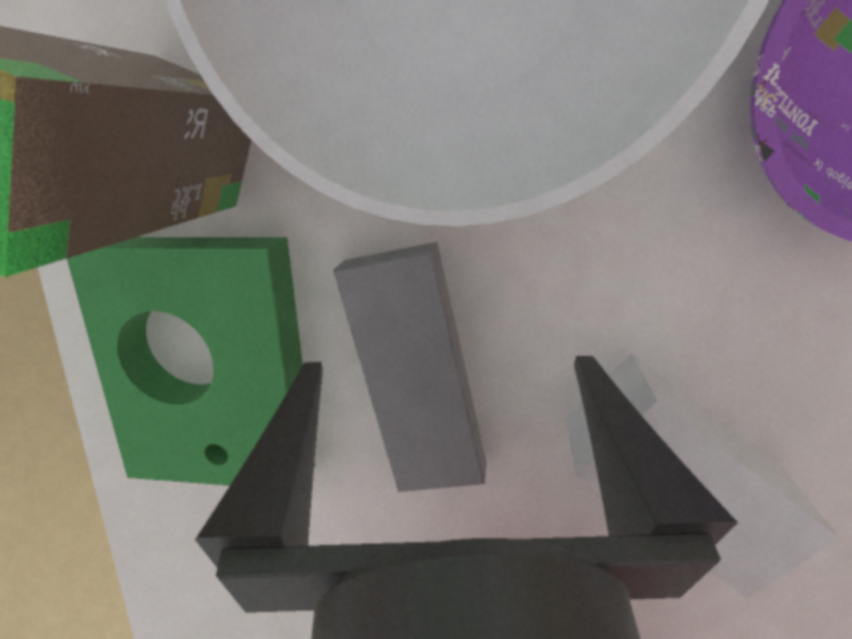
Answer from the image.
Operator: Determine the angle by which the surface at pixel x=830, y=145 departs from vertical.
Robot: About 90°.
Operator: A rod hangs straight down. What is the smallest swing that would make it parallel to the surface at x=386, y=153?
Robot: About 28°.
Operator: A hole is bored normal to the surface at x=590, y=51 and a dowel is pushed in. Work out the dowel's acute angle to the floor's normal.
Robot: About 47°.
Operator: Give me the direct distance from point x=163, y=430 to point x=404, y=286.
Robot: About 116 mm.
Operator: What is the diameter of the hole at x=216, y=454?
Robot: About 10 mm.
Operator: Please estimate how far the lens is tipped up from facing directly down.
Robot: About 22°.
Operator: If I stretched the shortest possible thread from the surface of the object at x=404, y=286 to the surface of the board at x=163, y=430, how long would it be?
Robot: About 21 mm.
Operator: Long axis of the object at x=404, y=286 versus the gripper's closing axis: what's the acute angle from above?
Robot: About 78°.
